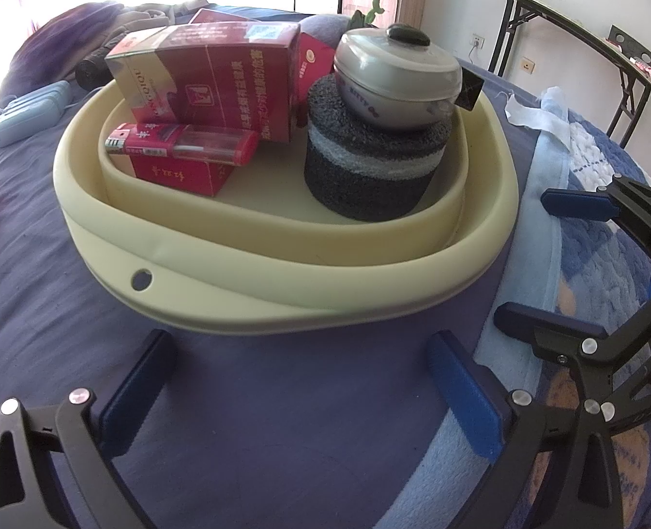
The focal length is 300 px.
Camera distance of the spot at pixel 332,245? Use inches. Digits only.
4.2
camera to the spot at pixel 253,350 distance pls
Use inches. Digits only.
4.4
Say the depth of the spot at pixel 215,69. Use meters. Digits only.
0.096
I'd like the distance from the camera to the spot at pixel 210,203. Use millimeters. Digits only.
105
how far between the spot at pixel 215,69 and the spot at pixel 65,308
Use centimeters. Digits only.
13.5
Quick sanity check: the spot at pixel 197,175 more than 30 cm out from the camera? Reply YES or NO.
NO
